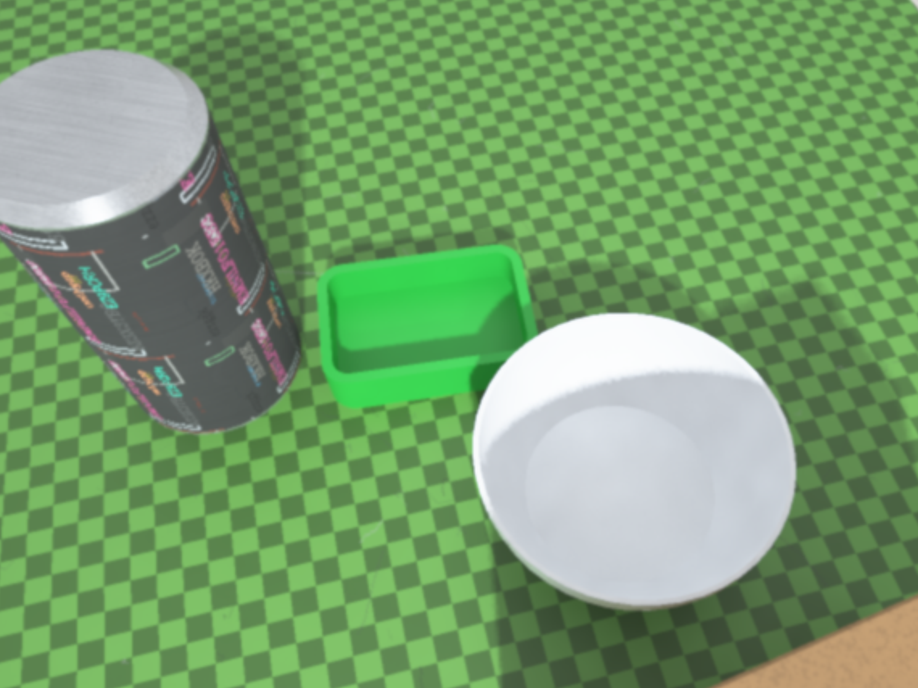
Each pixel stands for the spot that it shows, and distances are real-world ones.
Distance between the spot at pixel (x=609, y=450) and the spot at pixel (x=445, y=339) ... 0.080 m
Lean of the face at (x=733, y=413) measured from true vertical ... 24 deg
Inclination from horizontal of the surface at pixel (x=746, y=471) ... 60 deg
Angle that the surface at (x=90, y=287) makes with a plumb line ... 0 deg
